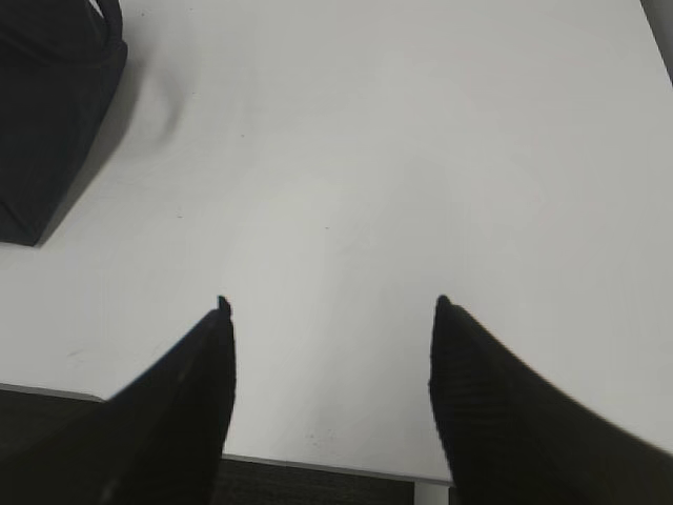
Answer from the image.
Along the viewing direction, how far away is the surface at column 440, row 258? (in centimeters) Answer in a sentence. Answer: It's roughly 39.2 centimetres from the lens.
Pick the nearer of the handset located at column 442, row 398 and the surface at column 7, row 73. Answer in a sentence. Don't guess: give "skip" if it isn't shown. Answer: skip
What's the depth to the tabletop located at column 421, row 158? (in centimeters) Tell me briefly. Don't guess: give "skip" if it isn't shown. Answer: About 44.8 centimetres.
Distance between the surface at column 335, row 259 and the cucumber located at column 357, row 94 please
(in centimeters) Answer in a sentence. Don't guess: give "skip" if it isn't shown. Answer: skip
